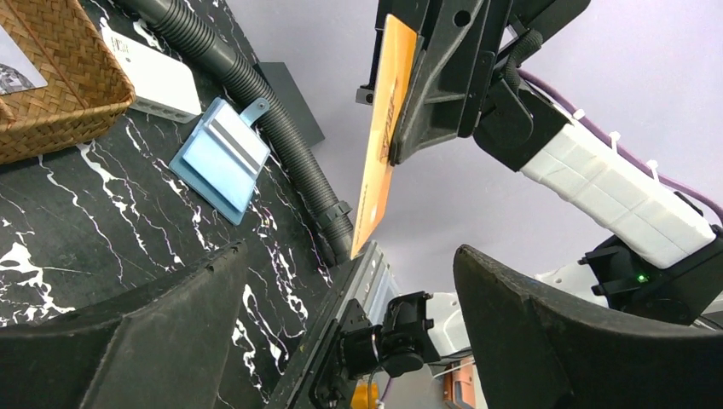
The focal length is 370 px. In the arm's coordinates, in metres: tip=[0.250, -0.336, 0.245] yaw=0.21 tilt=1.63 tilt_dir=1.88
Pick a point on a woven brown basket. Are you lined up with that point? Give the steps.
Woven brown basket: pixel (71, 119)
Spot straight below the gripper: (44, 373)
Error right in the picture ≈ -0.091 m, after correcting for the viewing angle (in raw pixels, the point is right of the landing spot)
Error up in the picture ≈ 0.128 m
Picture right, in the arm's axes = (cos(yaw), sin(yaw)) = (cos(0.21), sin(0.21)) = (0.978, 0.208)
Picture up, in the arm's axes = (-sin(yaw), cos(yaw)) = (-0.208, 0.978)
Move = error right × picture right + error up × picture up = -0.091 × (0.978, 0.208) + 0.128 × (-0.208, 0.978) = (-0.116, 0.106) m
Goal = tip + move = (0.250, -0.336) + (-0.116, 0.106) = (0.134, -0.230) m
Distance to move = √((-0.116)² + 0.106²) = 0.157 m
Lined up (within 0.02 m)? 0.157 ≥ 0.02, so no
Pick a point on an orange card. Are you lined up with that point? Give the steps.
Orange card: pixel (400, 36)
Spot straight below the gripper: (44, 373)
Error right in the picture ≈ -0.049 m, after correcting for the viewing angle (in raw pixels, the point is right of the landing spot)
Error up in the picture ≈ 0.044 m
Picture right, in the arm's axes = (cos(yaw), sin(yaw)) = (cos(0.21), sin(0.21)) = (0.978, 0.208)
Picture up, in the arm's axes = (-sin(yaw), cos(yaw)) = (-0.208, 0.978)
Move = error right × picture right + error up × picture up = -0.049 × (0.978, 0.208) + 0.044 × (-0.208, 0.978) = (-0.057, 0.033) m
Goal = tip + move = (0.250, -0.336) + (-0.057, 0.033) = (0.193, -0.303) m
Distance to move = √((-0.057)² + 0.033²) = 0.066 m
Lined up (within 0.02 m)? 0.066 ≥ 0.02, so no
